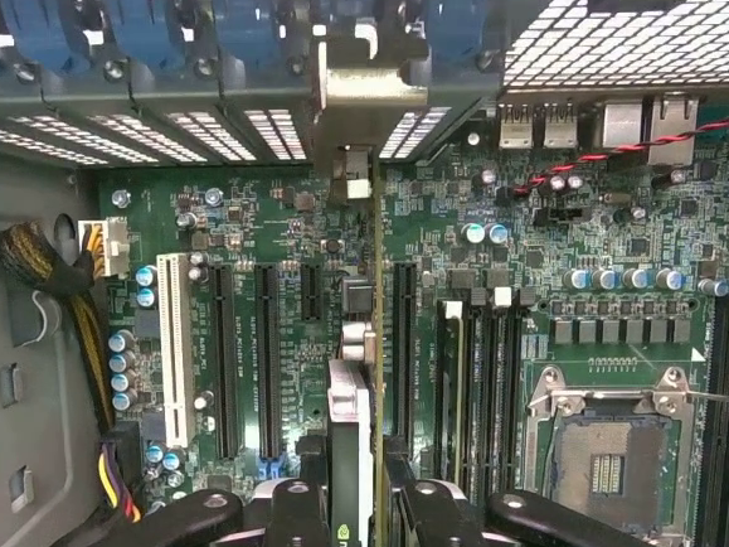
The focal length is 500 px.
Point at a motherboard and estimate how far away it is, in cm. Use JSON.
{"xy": [548, 351], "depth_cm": 22.7}
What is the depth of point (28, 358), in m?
0.185
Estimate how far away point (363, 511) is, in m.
0.128
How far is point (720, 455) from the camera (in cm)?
22.9
